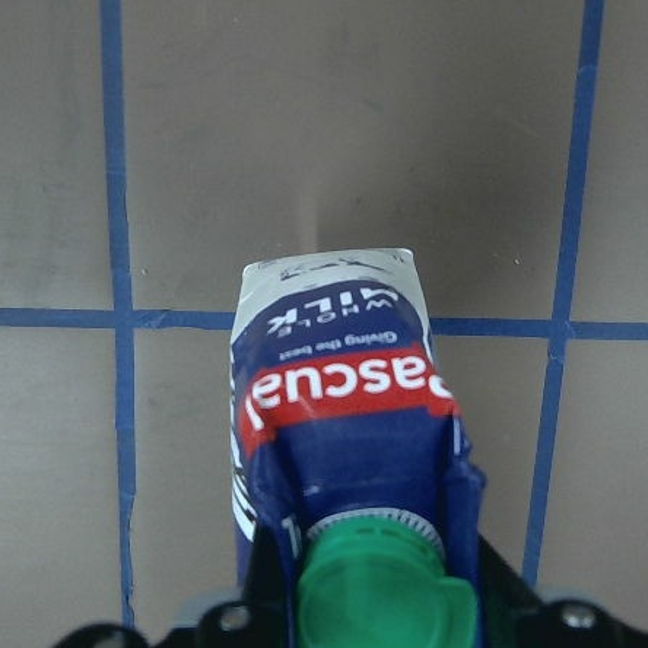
wrist-cam fingertip alignment to the milk carton seen at (x=337, y=387) = Left 0.7 centimeters, up 4.4 centimeters.
